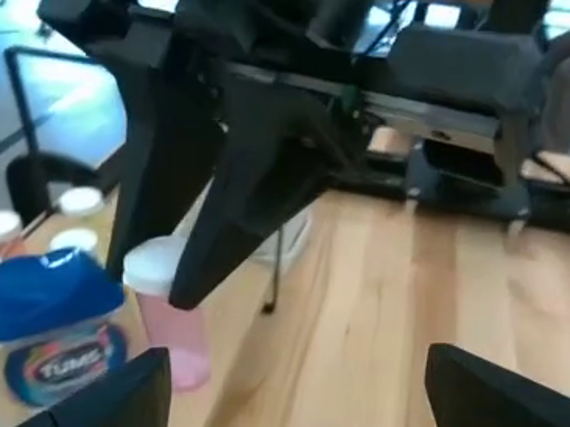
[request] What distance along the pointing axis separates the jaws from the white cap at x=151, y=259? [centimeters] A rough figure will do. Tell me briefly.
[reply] The white cap at x=151, y=259: 7cm.
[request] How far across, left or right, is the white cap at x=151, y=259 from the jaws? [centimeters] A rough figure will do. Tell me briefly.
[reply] Should be 5cm left.
